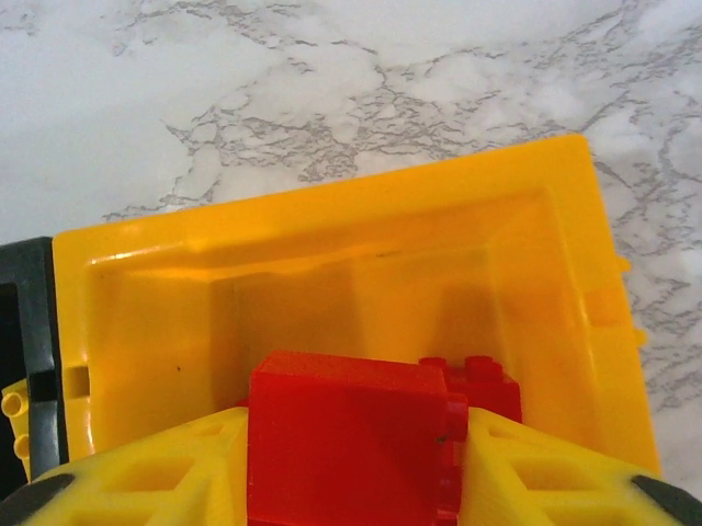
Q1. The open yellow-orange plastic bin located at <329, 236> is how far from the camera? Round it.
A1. 10 cm

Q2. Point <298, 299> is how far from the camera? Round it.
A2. 17 cm

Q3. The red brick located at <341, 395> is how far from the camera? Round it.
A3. 8 cm

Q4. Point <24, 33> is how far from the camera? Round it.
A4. 20 cm

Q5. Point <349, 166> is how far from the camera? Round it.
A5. 17 cm

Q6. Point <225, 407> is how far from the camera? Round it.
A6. 15 cm

